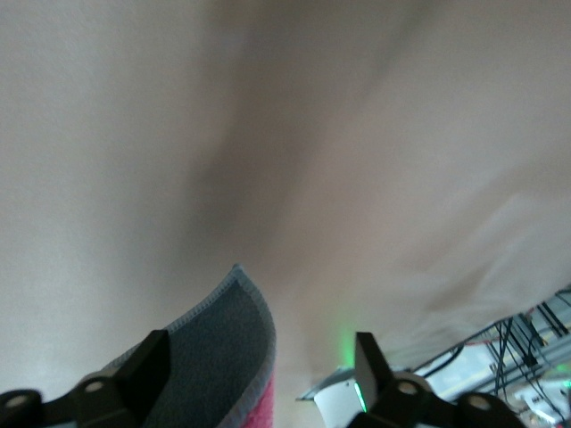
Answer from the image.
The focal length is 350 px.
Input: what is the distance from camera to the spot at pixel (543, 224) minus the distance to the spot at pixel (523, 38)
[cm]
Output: 17.8 centimetres.
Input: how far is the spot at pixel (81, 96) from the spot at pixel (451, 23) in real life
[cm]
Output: 27.5 centimetres.
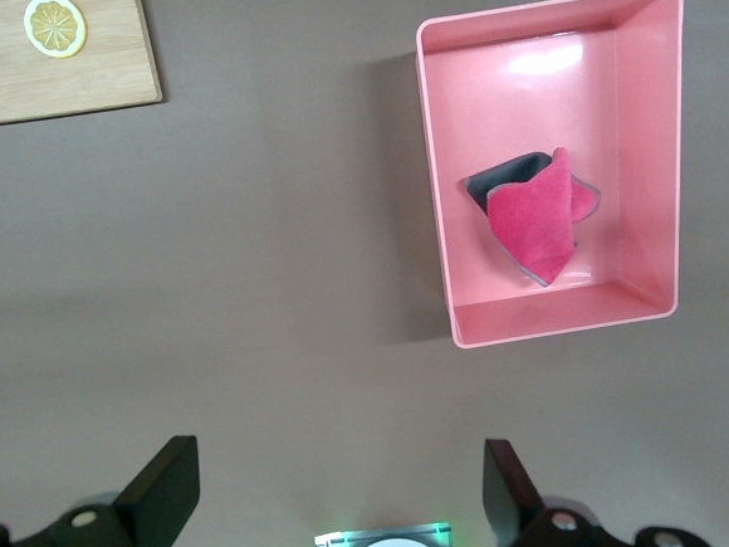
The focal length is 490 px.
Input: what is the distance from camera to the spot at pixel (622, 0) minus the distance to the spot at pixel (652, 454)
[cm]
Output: -20.7 centimetres.
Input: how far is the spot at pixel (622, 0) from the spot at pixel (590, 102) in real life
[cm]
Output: 11.1 centimetres.
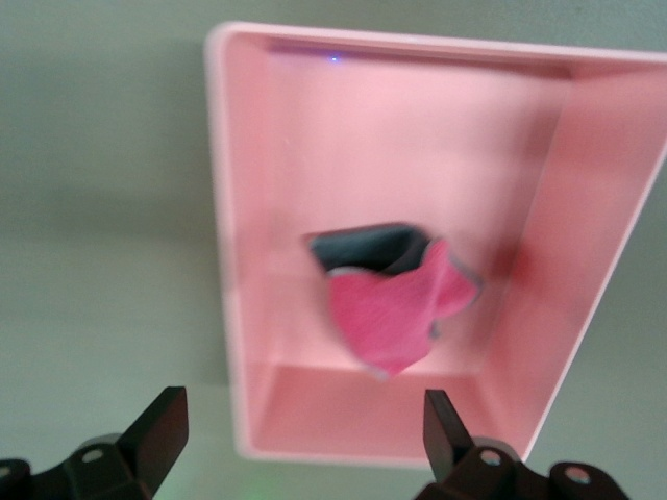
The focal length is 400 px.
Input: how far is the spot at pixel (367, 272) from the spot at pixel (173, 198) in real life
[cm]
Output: 17.3 centimetres.
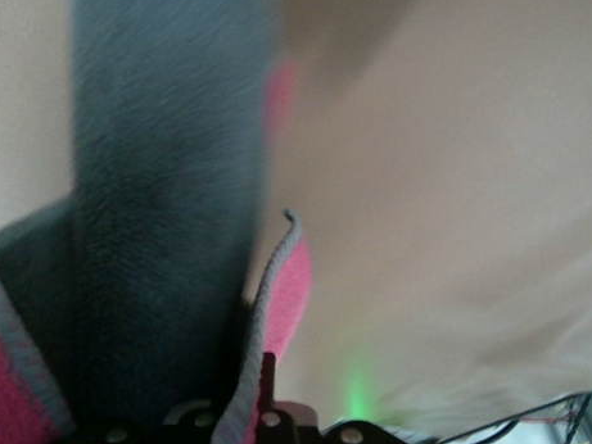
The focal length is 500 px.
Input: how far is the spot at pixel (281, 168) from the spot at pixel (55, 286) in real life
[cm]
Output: 21.7 centimetres.
